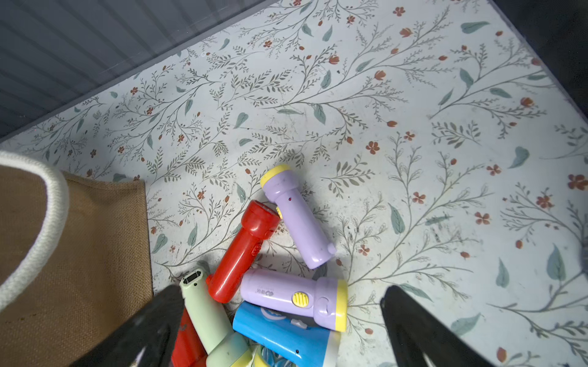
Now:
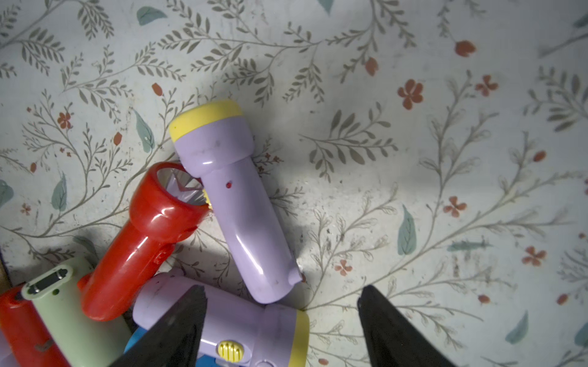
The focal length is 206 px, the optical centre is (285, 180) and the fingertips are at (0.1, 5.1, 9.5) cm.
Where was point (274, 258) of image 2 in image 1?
[318, 237]
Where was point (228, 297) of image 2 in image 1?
[294, 276]
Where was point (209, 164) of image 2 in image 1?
[278, 192]
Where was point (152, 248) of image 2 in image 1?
[252, 243]
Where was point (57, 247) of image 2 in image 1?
[186, 271]
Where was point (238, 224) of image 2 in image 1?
[296, 220]
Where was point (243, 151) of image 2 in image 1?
[295, 184]
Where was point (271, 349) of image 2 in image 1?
[325, 291]
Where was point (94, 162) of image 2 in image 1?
[213, 213]
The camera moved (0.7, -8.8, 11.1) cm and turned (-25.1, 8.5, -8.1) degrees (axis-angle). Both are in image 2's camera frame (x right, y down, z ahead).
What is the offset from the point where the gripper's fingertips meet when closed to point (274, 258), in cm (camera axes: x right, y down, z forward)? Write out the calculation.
In image 1: (318, 237)
Lens distortion: small
Without the rotation = (318, 237) rotated by (25.1, -8.5, 8.1) degrees = (285, 147)
Disparity in y = 147 - 258 = -111 px
Pixels from centre = 147 - 180 = -33 px
Depth = (focal length * move down - pixels from centre * move ahead) / disparity = (206 * (-8.8) - (-33) * 11.1) / (-111) = (-1812.8 - (-366.3)) / (-111) = -1446.5 / (-111) = 13.0 cm
Right of the camera ≈ -0.6 cm
Down from the camera ≈ 4.6 cm
Offset = (right, down, depth) - fingertips = (-0.6, 4.6, 13.0) - (0.1, 5.1, 9.5) = (-0.7, -0.5, 3.5) cm
If I closed now, would that point be between the fingertips? no
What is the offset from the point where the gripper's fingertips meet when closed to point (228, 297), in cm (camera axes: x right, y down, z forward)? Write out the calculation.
In image 1: (294, 276)
Lens distortion: small
Without the rotation = (294, 276) rotated by (25.1, -8.5, 8.1) degrees = (257, 178)
Disparity in y = 178 - 297 = -119 px
Pixels from centre = 178 - 180 = -2 px
Depth = (focal length * move down - pixels from centre * move ahead) / disparity = (206 * (-8.8) - (-2) * 11.1) / (-119) = (-1812.8 - (-22.2)) / (-119) = -1790.6 / (-119) = 15.0 cm
Right of the camera ≈ -4.1 cm
Down from the camera ≈ 8.0 cm
Offset = (right, down, depth) - fingertips = (-4.1, 8.0, 15.0) - (0.1, 5.1, 9.5) = (-4.2, 2.9, 5.5) cm
If I closed now, would that point be between the fingertips? no
